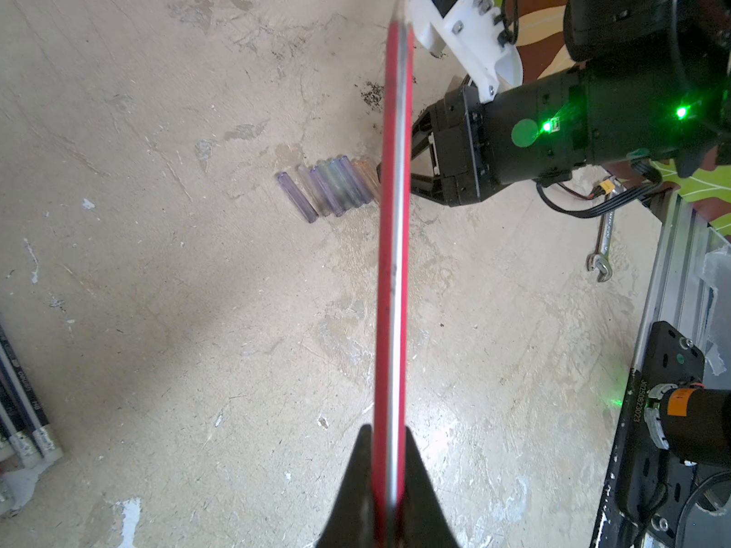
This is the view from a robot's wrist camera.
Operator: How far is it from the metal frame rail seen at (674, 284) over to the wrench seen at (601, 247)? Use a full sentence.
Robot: The actual distance between the metal frame rail seen at (674, 284) and the wrench seen at (601, 247) is close to 12.0 centimetres.
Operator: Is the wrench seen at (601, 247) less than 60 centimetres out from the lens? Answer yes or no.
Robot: yes
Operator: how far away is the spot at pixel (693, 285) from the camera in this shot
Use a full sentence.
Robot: The z-distance from the camera to the spot at pixel (693, 285) is 37.3 centimetres.
